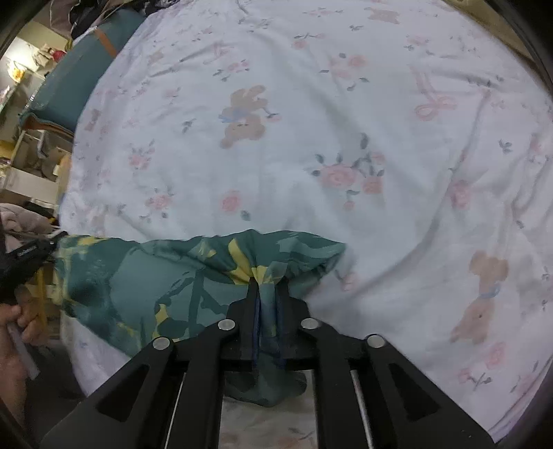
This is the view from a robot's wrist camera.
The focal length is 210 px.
Q: Estimate the distance between the camera and the surface at (259, 204).
A: I'd say 15.9 cm.
Q: i need the depth for the pants near (145, 279)
A: I'd estimate 12.1 cm.
Q: Tell me the distance between the camera and the bed near (311, 155).
A: Around 15.1 cm.
Q: Tell me how far into the scene the surface at (258, 317) sits, measured from the camera.
A: About 8.6 cm from the camera.
